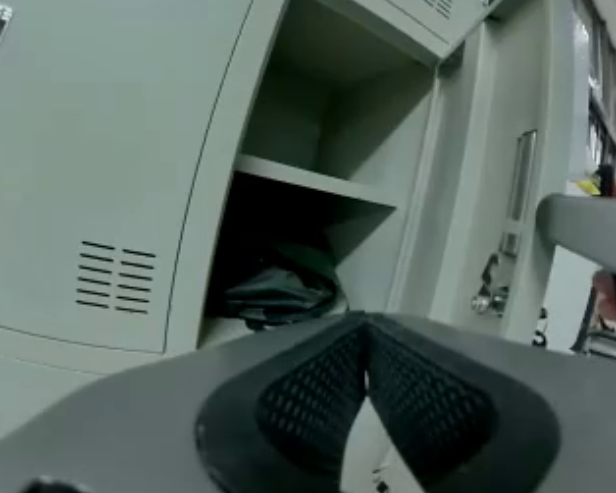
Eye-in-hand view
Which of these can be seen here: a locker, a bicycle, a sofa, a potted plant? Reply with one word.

Locker

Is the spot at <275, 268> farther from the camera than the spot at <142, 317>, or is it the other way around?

the spot at <275, 268>

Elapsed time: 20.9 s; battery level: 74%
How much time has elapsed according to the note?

The elapsed time is 20.9 s.

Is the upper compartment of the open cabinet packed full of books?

No, the upper compartment looks empty.

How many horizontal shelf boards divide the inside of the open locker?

One shelf board

